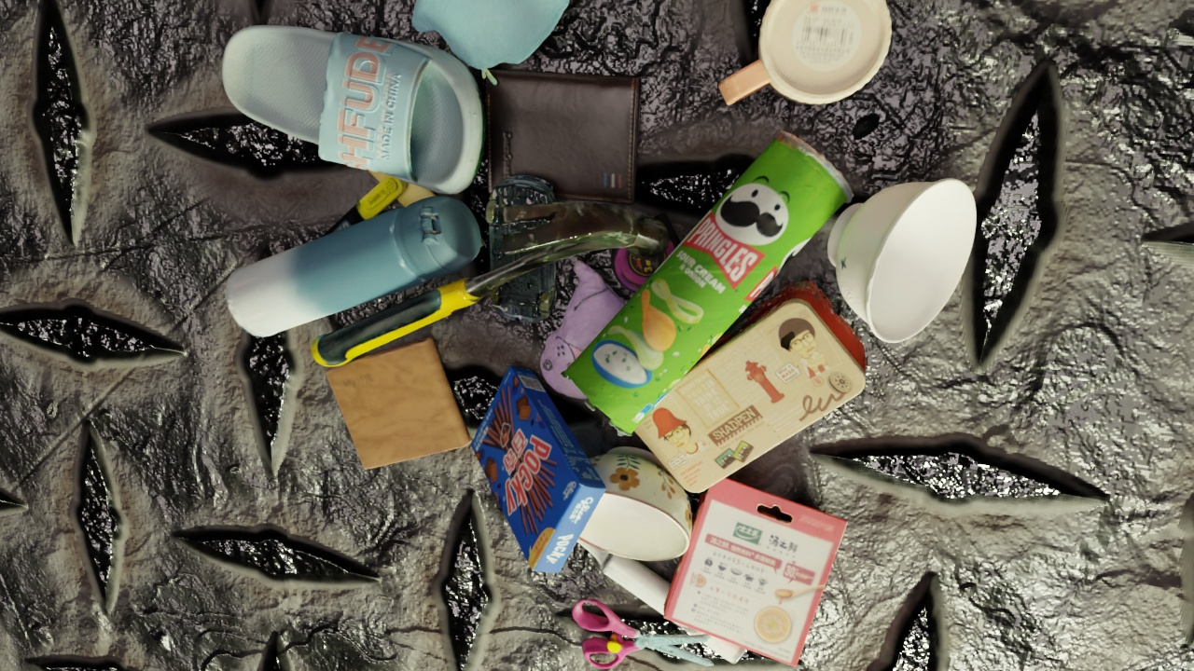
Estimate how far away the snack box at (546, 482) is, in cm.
67.9
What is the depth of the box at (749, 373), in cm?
66.0
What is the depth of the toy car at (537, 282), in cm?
68.5
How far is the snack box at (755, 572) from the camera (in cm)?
70.2
